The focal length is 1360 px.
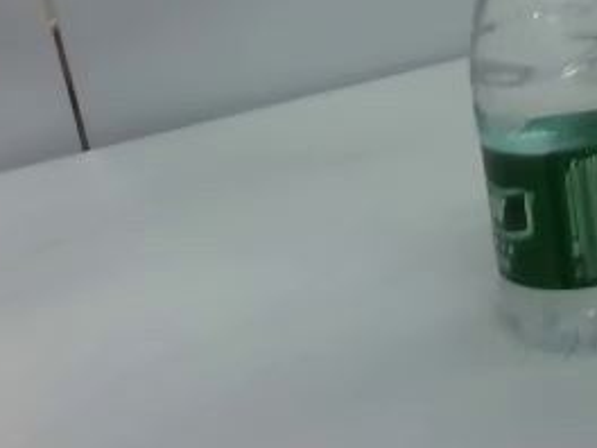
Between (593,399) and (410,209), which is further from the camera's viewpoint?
(410,209)

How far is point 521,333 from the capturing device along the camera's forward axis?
519 mm

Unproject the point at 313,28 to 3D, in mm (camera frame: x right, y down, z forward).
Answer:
(9, -128, 894)

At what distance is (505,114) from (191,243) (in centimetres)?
25.3

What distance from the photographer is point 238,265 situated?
0.650m

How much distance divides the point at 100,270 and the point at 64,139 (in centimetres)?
21.7

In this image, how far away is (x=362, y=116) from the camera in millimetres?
843

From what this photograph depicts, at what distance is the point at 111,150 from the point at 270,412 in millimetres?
387

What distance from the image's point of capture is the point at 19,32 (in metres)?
0.850

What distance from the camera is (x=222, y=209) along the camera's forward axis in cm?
72.9

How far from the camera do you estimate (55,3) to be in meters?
0.848

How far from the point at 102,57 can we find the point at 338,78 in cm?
15.3

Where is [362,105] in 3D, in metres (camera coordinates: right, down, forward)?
(0.040, -0.075, 0.864)

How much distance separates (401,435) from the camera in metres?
0.477

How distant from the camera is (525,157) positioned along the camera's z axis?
0.477 metres

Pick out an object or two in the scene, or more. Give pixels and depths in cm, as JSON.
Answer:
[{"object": "bottle", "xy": [566, 164], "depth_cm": 47.3}]

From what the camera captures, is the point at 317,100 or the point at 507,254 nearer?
the point at 507,254

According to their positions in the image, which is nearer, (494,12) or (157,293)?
(494,12)
